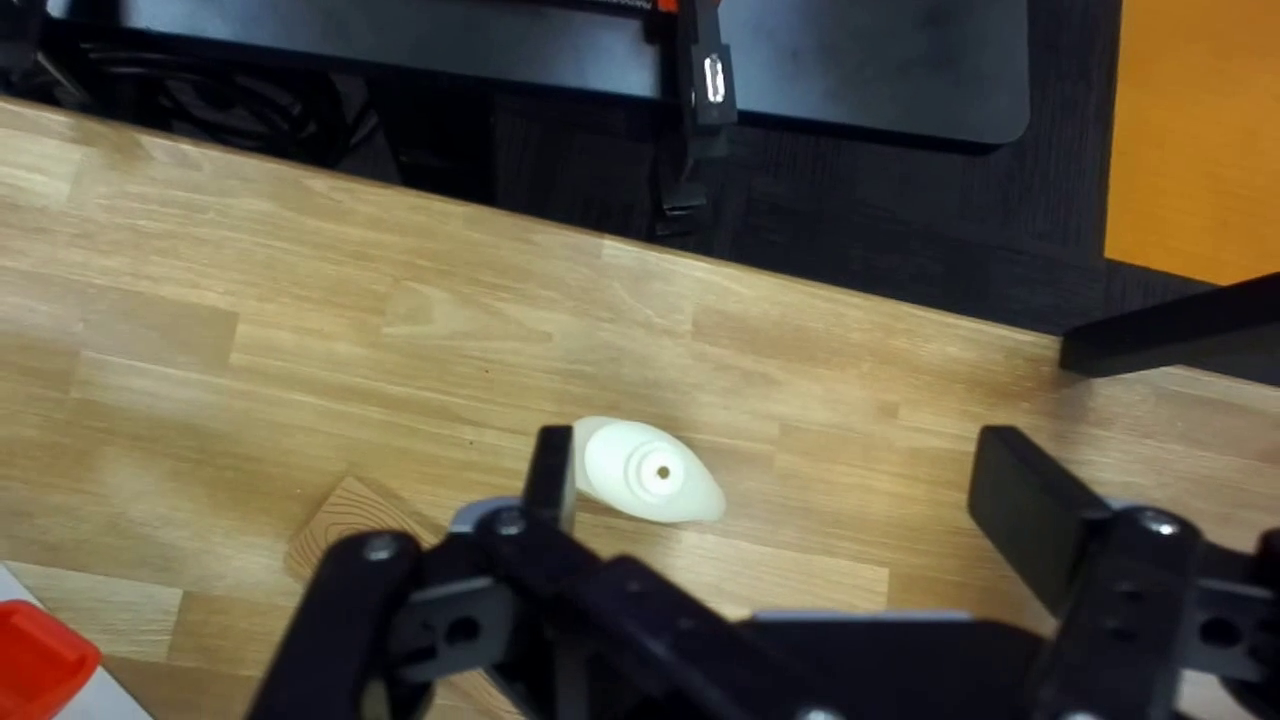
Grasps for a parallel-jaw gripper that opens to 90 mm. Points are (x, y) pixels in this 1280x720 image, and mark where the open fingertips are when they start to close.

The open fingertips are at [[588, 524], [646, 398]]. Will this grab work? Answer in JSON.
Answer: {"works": true}

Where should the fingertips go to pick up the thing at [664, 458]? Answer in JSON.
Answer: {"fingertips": [[649, 552], [674, 397]]}

